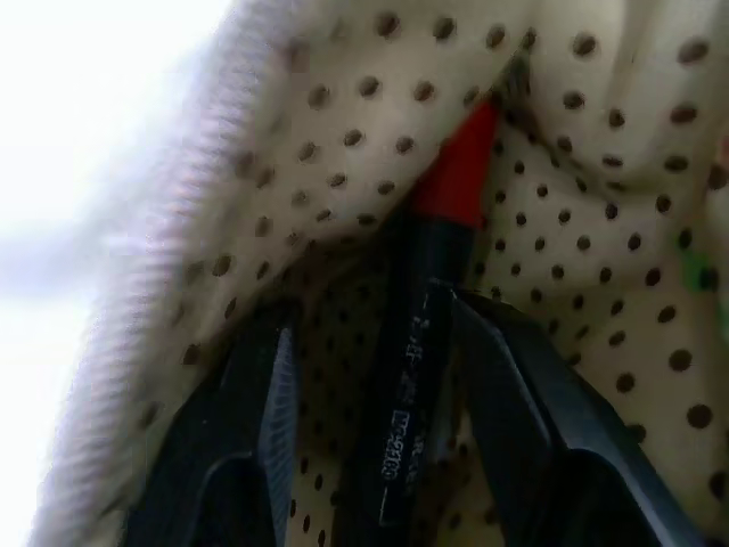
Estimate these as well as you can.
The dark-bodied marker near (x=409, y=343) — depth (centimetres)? 9.8 cm
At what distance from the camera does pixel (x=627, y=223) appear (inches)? 3.5 in
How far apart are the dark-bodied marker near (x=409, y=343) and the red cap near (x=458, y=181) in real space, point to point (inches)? 1.5 in
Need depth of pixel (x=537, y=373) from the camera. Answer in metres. 0.067 m
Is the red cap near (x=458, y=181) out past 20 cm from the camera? no
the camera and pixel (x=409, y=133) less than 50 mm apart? no
